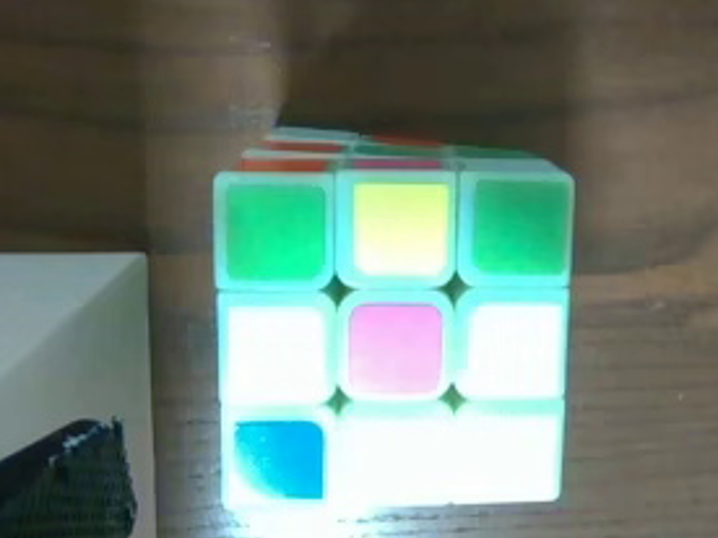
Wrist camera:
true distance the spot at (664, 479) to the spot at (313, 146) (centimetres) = 11.9
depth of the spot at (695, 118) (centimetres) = 18.0
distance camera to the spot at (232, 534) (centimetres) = 20.6
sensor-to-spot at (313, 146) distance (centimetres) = 15.5
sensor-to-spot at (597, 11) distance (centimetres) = 17.5
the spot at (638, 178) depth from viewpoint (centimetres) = 18.3
